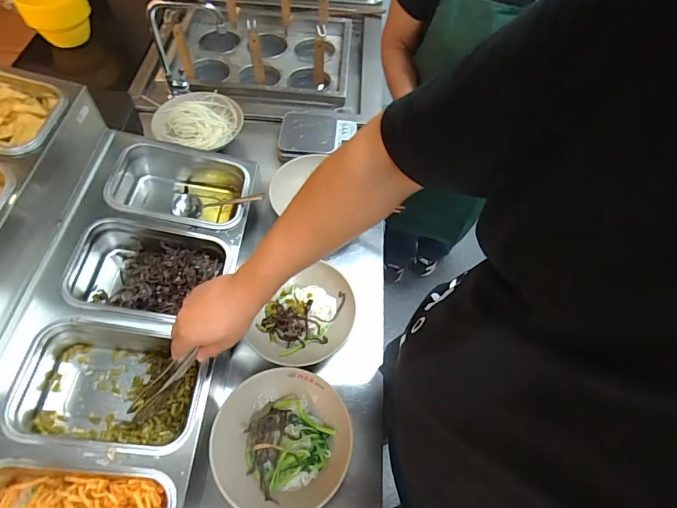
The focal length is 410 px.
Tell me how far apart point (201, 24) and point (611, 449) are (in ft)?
5.217

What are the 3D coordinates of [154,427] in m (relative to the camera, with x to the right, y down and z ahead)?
(-0.285, 0.268, 0.636)

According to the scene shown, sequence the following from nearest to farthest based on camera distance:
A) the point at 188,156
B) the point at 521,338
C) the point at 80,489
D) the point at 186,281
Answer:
the point at 521,338
the point at 80,489
the point at 186,281
the point at 188,156

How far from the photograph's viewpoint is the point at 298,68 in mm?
1461

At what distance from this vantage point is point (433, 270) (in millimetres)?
1866

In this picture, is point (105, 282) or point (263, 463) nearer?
point (263, 463)

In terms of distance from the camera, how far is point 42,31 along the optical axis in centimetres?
113.5

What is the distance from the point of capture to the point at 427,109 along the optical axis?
0.360m

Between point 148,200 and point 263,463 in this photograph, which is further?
point 148,200

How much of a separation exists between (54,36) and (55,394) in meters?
1.041

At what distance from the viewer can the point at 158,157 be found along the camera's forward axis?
2.732ft

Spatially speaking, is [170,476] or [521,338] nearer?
[521,338]

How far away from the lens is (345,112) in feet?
3.962

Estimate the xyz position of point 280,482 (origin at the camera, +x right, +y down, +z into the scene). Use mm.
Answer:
(-88, 346, 623)

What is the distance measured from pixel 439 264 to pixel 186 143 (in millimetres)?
1241

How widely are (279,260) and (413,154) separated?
208 millimetres

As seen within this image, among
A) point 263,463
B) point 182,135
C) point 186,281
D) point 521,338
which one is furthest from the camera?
point 182,135

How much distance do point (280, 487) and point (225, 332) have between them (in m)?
0.274

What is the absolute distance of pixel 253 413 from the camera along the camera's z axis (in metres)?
0.681

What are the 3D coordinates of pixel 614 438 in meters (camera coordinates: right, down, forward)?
(0.152, 0.101, 0.227)

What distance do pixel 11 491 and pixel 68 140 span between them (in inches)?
23.39

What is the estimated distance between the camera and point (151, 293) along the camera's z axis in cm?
71.0

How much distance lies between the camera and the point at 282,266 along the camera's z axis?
501 mm
